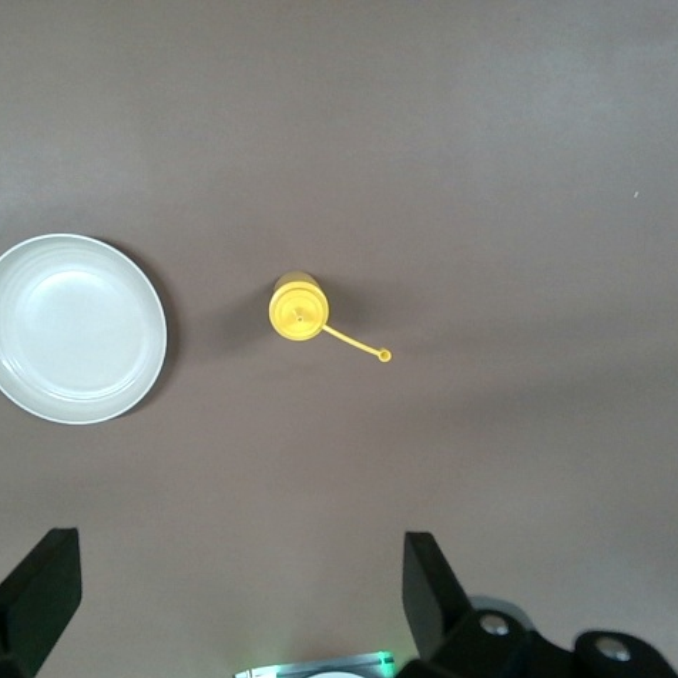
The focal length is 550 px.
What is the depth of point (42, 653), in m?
0.13
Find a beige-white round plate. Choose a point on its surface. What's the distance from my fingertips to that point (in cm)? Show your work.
Where the fingertips would meet: at (247, 544), depth ≈ 16.4 cm
Beige-white round plate: at (70, 324), depth ≈ 57.6 cm
Ahead = object depth − fingertip depth = 57.6 − 16.4 = 41.2 cm
Right of the fingertips ≈ -21.3 cm
Down from the fingertips ≈ -8.1 cm
Total distance = √(ahead² + right² + down²) = √(41.2² + (-21.3)² + (-8.1)²) = 47.1 cm
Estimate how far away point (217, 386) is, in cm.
59.6
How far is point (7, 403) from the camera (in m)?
0.60
